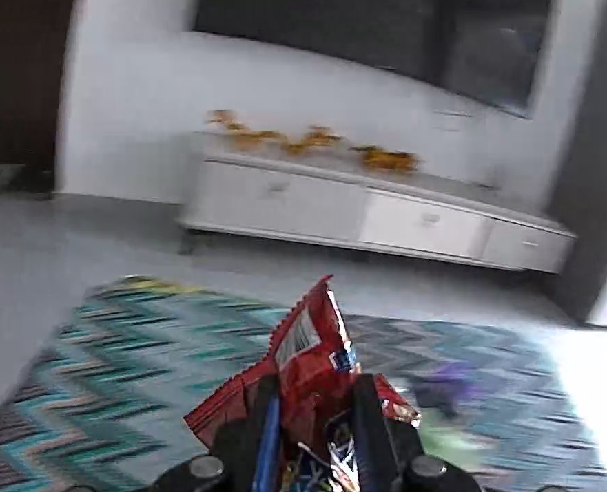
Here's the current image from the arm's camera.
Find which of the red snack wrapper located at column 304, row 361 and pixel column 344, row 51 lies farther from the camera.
Pixel column 344, row 51.

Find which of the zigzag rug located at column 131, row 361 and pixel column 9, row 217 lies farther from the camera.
Pixel column 9, row 217.

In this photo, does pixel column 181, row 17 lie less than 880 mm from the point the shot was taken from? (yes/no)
No.

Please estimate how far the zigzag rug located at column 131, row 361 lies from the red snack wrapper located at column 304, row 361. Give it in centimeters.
About 29.9 cm.

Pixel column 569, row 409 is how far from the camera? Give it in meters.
About 0.402 m.

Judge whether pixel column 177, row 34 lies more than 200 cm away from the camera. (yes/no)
No.

